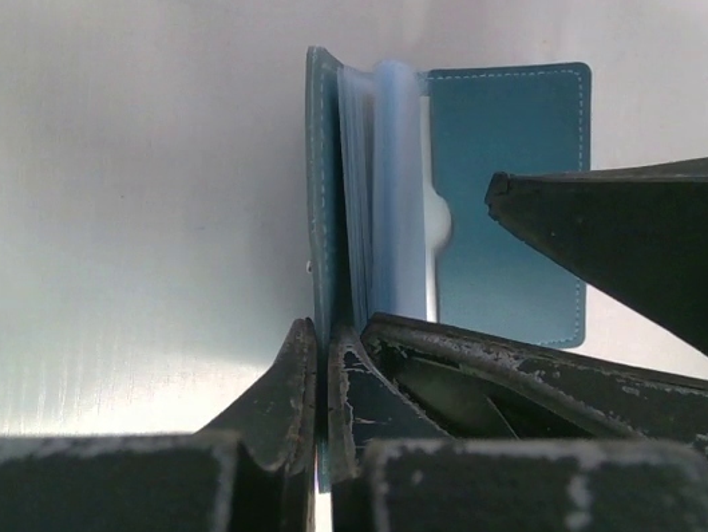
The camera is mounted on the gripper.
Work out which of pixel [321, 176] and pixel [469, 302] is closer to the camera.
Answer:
Pixel [321, 176].
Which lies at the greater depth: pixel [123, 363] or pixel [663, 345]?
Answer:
Pixel [663, 345].
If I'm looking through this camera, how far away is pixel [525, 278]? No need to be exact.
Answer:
20 centimetres.
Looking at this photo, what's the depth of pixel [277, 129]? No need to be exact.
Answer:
18 centimetres.
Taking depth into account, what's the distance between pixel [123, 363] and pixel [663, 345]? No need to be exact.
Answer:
28 centimetres.
